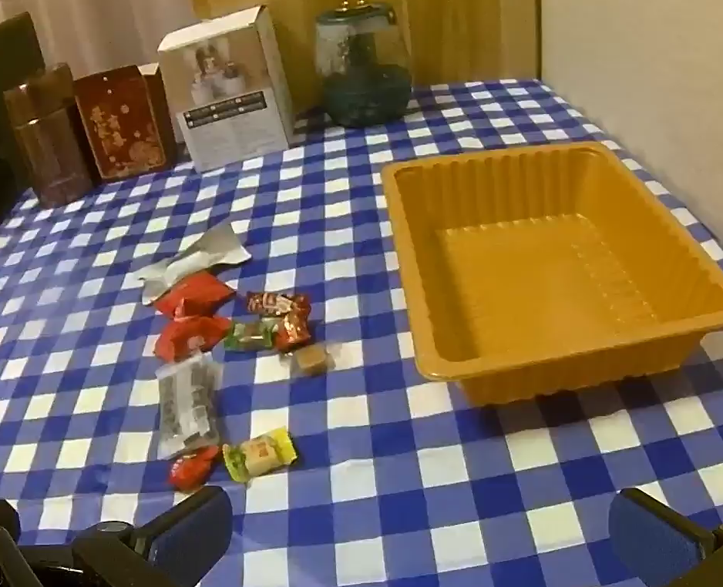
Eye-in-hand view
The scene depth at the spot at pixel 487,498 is 30.8 centimetres.
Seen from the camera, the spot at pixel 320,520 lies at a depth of 31.6 centimetres.
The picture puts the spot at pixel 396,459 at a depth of 34.2 centimetres.
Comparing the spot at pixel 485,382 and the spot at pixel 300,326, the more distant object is the spot at pixel 300,326.
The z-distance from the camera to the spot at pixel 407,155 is 67.8 centimetres.
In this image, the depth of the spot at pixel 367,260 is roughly 51.6 centimetres.
